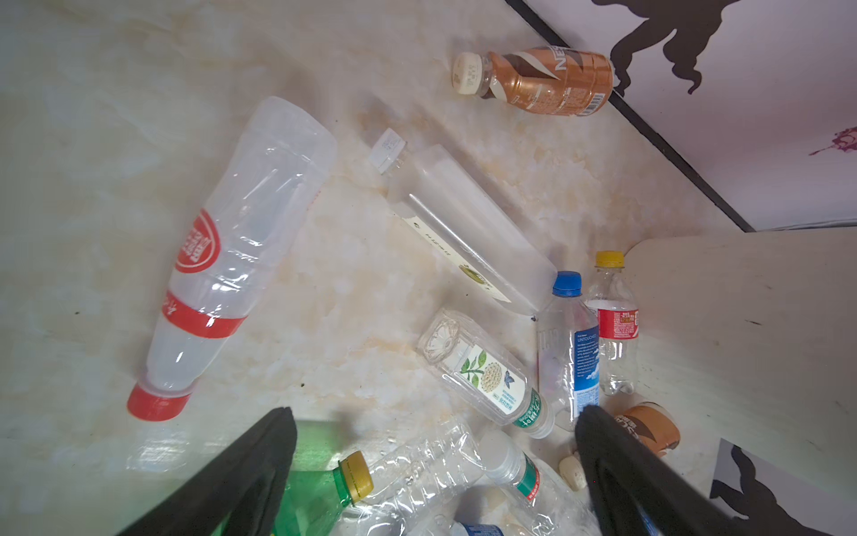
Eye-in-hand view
1. If the arm drove the camera straight at either of the brown-orange bottle at <555, 81> or the frosted bottle at <248, 222> at the same speed, which would leave less time to stop before impact?
(a) the frosted bottle
(b) the brown-orange bottle
a
2. In a left-right flipped copy of this image, is the gripper to the right or left of the brown-orange bottle at <555, 81>?
(a) right
(b) left
a
3. With +z pointing forward from the camera, does the brown-orange bottle at <555, 81> have the lesser z coordinate compared with the frosted bottle at <248, 222>?
(a) yes
(b) no
b
4. If you trim the photo inward from its right edge, which gets cut off first, the green bottle at <319, 494> or the brown-orange bottle at <555, 81>?
(a) the brown-orange bottle
(b) the green bottle
a
5. Which gripper side, right or left, should face away from the green bottle at <319, 494> for a sideways push, as the camera sees it?
(a) right
(b) left
a
6. If I add a logo on one half, which half keeps it off the frosted bottle at <248, 222>, right or left?
(a) right
(b) left
a
